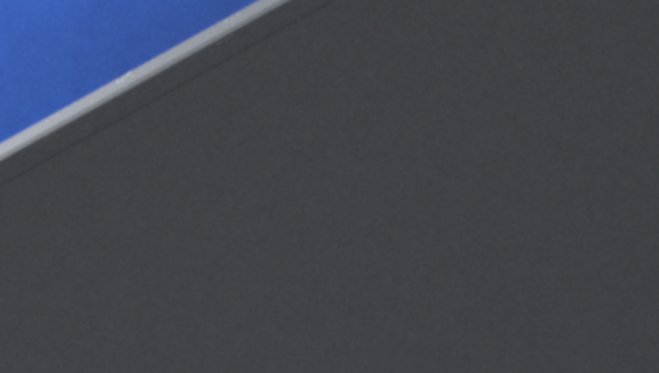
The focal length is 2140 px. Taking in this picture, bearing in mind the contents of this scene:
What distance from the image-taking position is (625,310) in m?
0.798

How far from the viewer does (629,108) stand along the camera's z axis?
0.754 meters

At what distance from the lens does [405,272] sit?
745mm

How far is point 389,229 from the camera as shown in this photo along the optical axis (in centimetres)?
73.4

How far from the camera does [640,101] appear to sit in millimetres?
755

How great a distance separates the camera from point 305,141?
2.304 feet

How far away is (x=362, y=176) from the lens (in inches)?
28.29

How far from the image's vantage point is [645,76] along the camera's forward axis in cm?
75.1
